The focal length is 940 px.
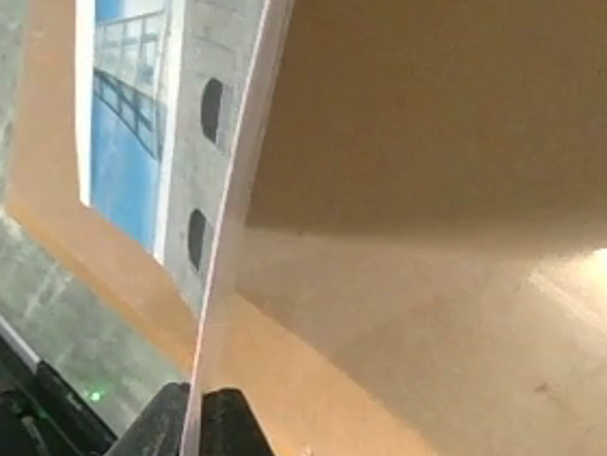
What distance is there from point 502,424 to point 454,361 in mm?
22

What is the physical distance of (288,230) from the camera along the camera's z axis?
11.97 inches

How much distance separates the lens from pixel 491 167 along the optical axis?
0.822ft

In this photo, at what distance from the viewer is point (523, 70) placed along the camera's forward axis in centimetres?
23.9

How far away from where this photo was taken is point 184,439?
0.402 ft

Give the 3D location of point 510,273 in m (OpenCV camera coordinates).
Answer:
(0.054, 0.012, 0.253)

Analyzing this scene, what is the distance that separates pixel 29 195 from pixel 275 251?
14.7 cm

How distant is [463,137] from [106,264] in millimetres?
178

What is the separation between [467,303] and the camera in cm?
26.4

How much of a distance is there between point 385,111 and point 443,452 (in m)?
0.102

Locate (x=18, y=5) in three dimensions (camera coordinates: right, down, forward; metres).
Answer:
(-0.118, -0.091, 0.385)

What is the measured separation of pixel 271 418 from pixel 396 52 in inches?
5.41

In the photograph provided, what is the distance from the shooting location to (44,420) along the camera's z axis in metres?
0.417

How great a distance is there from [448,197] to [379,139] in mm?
27

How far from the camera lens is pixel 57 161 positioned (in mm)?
385

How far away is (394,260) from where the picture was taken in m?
0.278

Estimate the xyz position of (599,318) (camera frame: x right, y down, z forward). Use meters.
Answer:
(0.073, 0.023, 0.238)

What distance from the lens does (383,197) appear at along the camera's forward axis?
276 millimetres
